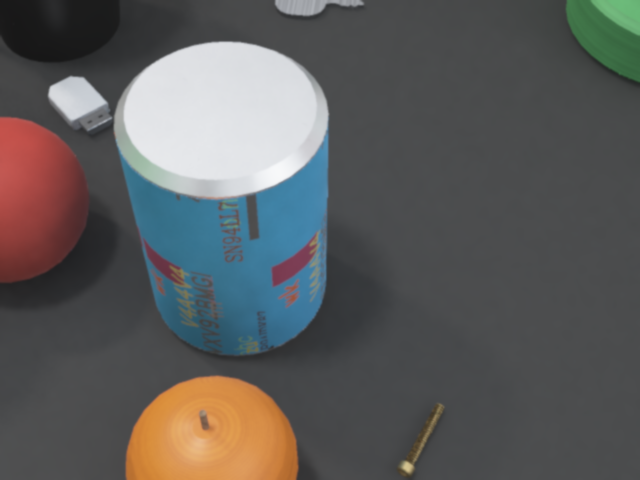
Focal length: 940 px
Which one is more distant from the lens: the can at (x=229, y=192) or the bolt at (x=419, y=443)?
Of the can at (x=229, y=192) and the bolt at (x=419, y=443), the one sitting further away is the bolt.
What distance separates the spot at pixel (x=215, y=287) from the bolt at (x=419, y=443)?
Straight-line distance, the spot at pixel (x=215, y=287) to the bolt at (x=419, y=443): 9.9 centimeters.
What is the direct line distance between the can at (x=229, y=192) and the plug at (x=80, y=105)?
The Euclidean distance from the can at (x=229, y=192) to the plug at (x=80, y=105) measures 19.2 centimeters.
